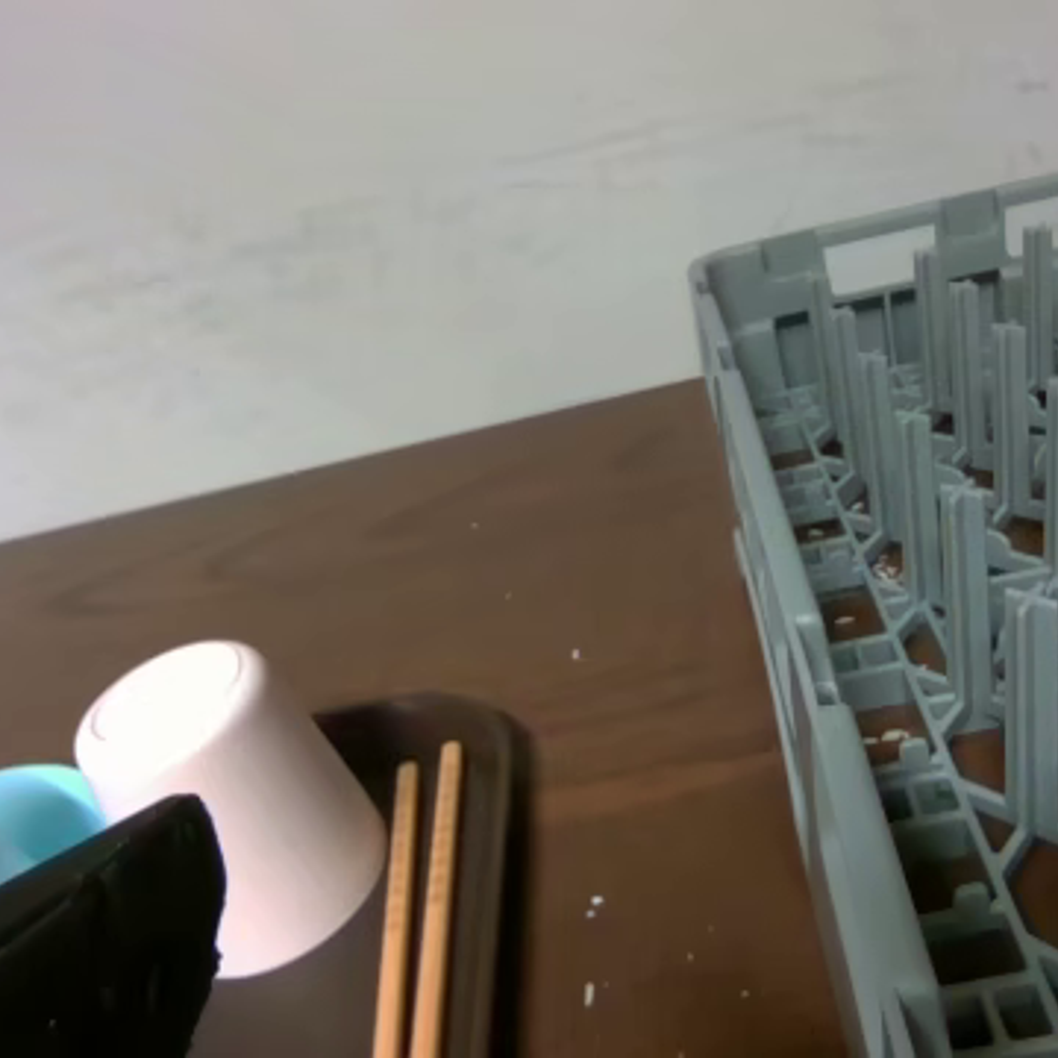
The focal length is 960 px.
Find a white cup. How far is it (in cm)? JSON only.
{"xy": [195, 730], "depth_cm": 26.7}
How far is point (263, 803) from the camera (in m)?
0.28
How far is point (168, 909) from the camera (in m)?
0.09
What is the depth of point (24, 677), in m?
0.48
